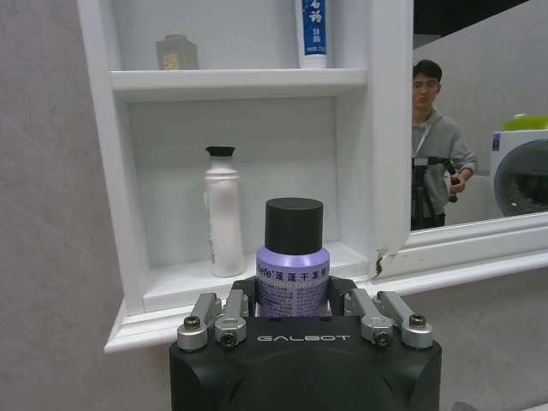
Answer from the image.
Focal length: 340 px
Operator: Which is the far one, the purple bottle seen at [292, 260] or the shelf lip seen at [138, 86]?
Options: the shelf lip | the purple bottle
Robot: the shelf lip
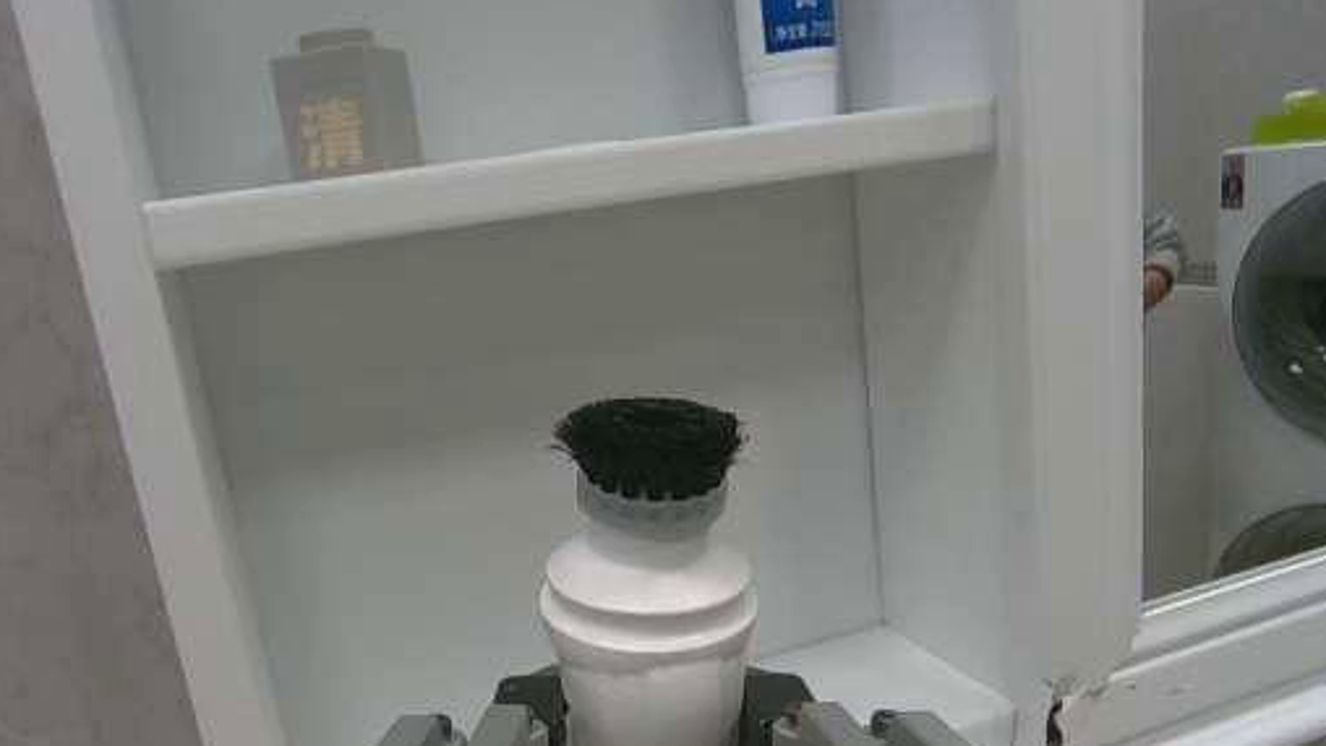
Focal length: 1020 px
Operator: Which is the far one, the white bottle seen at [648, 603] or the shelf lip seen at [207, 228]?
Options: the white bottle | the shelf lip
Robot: the shelf lip
